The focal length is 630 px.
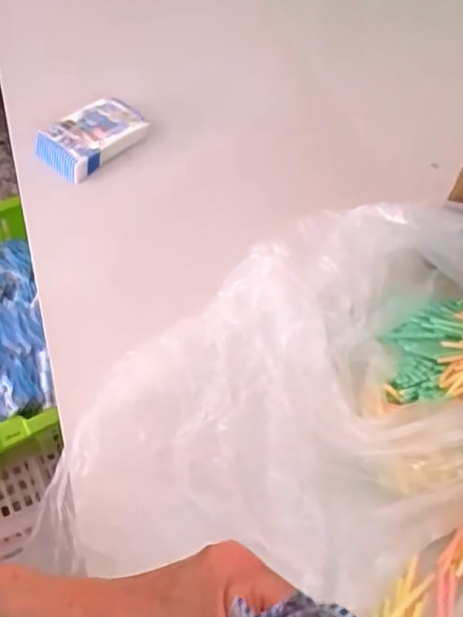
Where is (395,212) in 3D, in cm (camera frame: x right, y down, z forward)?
(11.5, -6.9, 46.9)

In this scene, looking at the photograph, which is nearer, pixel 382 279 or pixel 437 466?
pixel 437 466

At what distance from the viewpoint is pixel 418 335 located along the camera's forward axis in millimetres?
512

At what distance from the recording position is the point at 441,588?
441 millimetres

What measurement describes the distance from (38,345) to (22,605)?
0.471 meters

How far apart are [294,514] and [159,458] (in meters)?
0.101

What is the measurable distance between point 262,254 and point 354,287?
0.240 ft

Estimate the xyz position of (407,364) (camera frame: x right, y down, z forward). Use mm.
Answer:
(128, 42, 485)

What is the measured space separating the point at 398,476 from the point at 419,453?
0.071ft

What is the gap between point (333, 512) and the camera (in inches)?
16.81

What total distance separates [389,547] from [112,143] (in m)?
0.453

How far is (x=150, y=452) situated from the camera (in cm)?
45.2

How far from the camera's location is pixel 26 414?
0.675 meters

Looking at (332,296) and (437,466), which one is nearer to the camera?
(437,466)

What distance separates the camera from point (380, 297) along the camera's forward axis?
1.633 feet

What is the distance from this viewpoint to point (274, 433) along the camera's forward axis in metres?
0.425

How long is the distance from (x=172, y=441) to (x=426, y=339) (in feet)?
0.700

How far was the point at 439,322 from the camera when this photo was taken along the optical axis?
0.516m

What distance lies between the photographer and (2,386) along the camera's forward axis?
68.9cm

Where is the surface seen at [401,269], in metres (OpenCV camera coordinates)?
(0.143, -0.033, 0.561)
